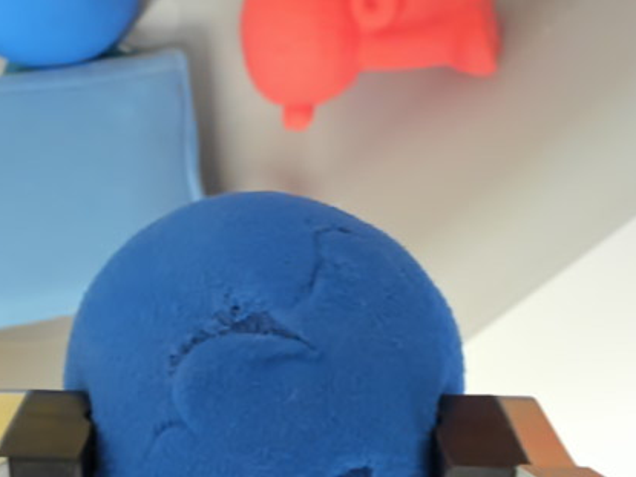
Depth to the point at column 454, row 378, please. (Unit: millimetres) 111 mm
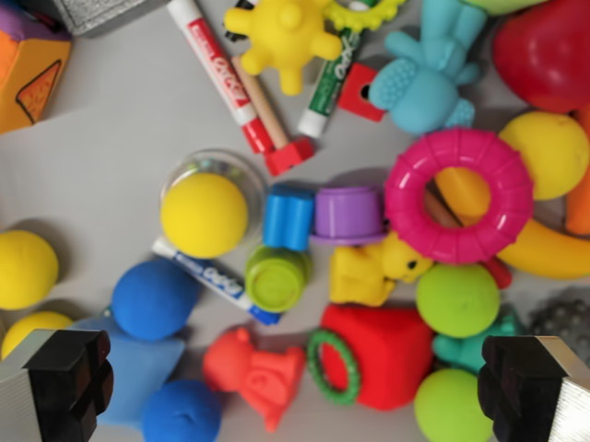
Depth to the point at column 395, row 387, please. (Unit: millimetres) 369 mm
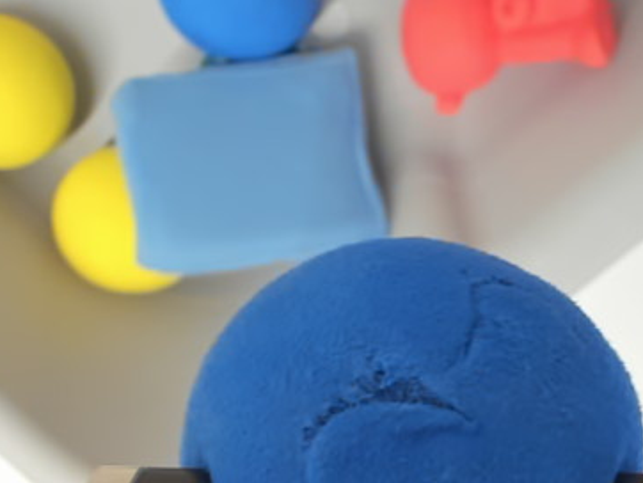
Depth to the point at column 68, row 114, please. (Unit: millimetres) 384 mm
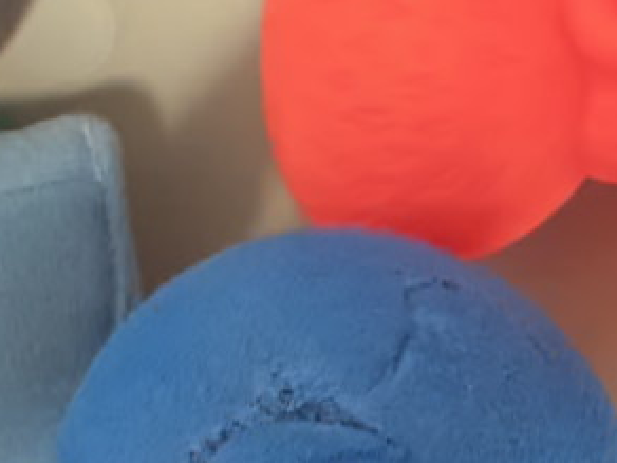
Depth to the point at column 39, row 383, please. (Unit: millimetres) 130 mm
